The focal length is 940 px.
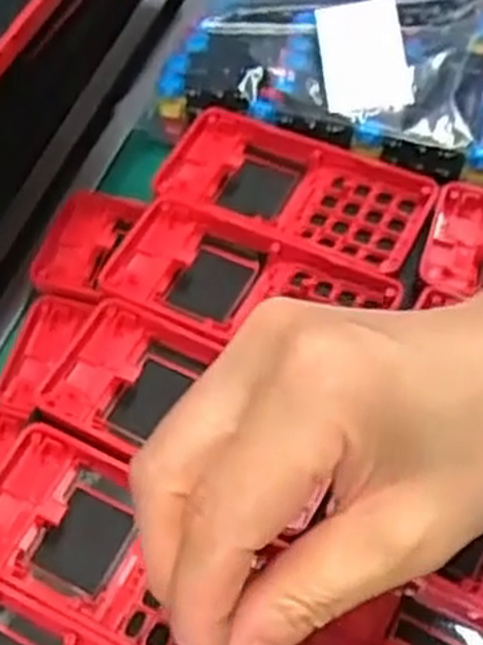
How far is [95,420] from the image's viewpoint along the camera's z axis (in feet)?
1.26

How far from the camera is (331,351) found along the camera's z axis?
0.720ft

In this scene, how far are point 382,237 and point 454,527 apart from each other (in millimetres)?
235

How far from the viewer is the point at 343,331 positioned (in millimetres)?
224

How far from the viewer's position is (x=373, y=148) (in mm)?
492

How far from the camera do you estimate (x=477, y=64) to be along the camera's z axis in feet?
1.69

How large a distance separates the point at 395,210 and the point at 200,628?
279 millimetres

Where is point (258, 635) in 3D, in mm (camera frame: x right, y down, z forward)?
(4, 77, 232)

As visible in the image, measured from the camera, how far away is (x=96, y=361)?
1.320 feet

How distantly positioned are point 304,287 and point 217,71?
15.0 centimetres

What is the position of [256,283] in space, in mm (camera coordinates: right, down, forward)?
(6, -17, 425)

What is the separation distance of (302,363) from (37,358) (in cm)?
24.4

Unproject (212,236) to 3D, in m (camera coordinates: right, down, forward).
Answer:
(-0.014, -0.040, 0.445)

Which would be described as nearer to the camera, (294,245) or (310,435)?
(310,435)

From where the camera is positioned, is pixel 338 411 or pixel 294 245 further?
pixel 294 245

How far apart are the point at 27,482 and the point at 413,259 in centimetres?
19.6

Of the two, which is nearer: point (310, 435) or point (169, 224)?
point (310, 435)

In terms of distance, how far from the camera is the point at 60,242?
0.48 metres

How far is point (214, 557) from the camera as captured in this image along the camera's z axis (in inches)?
8.48

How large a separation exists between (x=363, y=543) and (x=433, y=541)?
0.053ft

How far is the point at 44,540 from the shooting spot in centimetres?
35.5
